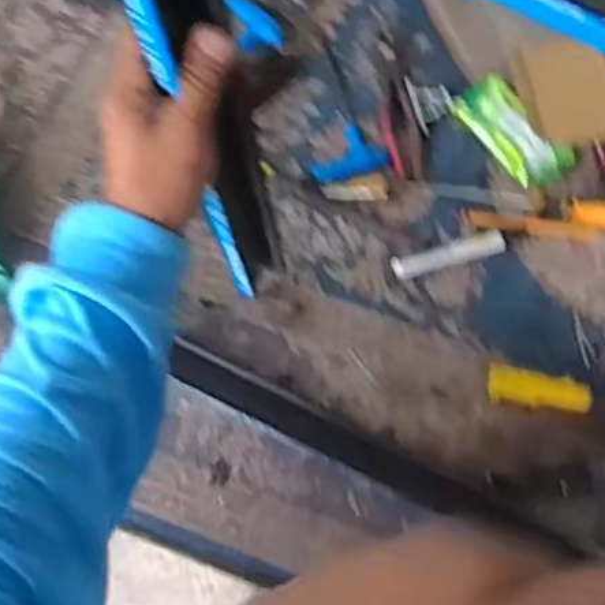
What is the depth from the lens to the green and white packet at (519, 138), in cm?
87.9
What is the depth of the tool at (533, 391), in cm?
77.2
